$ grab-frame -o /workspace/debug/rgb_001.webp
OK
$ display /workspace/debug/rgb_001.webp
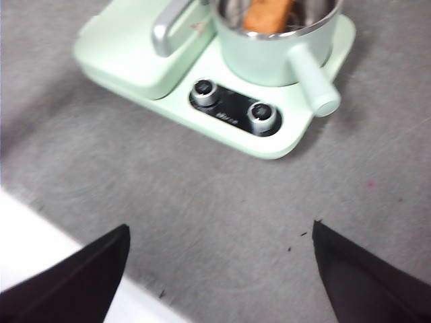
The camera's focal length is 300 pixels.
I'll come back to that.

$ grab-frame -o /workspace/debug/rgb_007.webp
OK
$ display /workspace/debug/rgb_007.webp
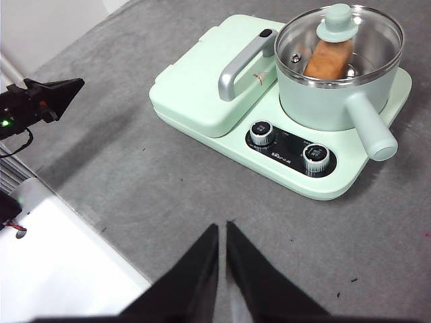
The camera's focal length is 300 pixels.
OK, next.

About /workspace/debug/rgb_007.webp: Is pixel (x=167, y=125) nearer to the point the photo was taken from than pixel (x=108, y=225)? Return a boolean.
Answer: false
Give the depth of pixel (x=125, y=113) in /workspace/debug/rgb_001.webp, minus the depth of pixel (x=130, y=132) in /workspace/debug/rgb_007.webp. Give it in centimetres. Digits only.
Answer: -11
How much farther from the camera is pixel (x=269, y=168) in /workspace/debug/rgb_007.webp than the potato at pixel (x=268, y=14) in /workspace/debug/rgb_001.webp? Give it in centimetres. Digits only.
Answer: 6
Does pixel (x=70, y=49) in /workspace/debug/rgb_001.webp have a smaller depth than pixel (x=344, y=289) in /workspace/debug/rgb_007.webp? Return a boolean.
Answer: false
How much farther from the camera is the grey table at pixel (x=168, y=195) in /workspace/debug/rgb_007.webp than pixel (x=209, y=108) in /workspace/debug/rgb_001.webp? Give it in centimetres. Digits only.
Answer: 9
